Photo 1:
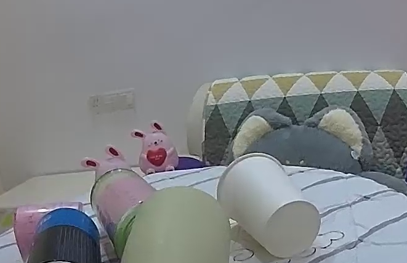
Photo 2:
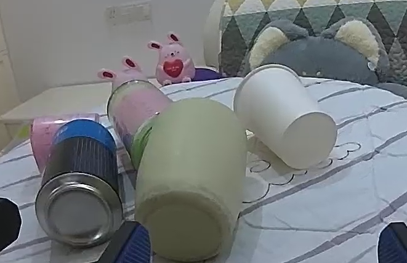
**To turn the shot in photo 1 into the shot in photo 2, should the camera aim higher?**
No

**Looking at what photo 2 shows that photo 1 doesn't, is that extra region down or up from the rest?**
Down

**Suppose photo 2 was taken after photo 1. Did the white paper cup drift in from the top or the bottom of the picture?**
The bottom

